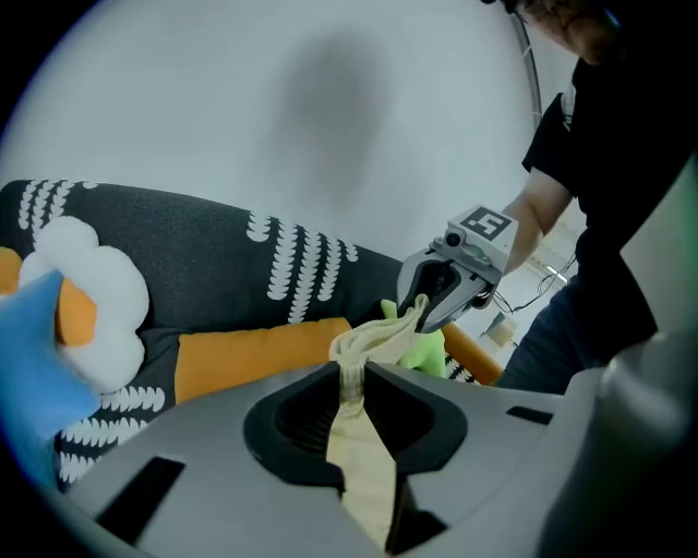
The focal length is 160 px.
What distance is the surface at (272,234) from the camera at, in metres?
0.332m
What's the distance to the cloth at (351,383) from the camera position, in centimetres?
10.0cm
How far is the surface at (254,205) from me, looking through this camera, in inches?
13.3in
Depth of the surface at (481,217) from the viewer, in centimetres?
17.8cm
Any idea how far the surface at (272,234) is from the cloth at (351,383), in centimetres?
33.3cm
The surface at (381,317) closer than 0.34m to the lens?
nope
